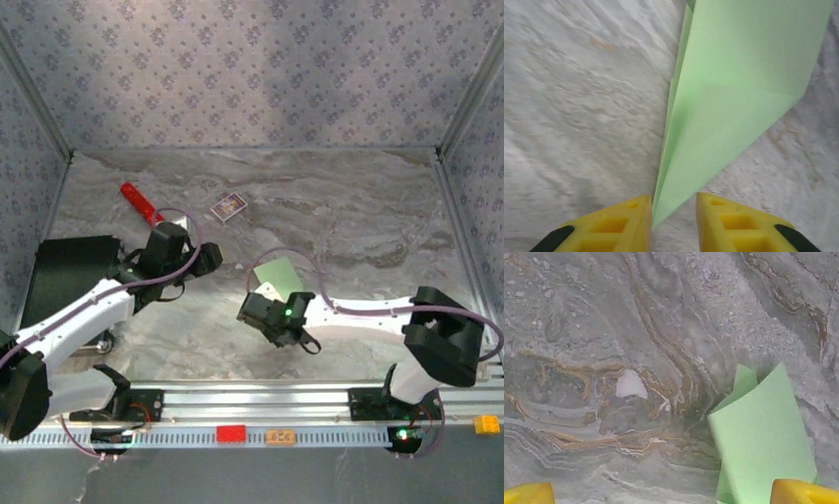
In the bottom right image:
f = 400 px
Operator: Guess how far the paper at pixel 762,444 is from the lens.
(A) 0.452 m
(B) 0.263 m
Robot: B
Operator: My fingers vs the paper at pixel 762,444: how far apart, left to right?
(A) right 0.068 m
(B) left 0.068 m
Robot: A
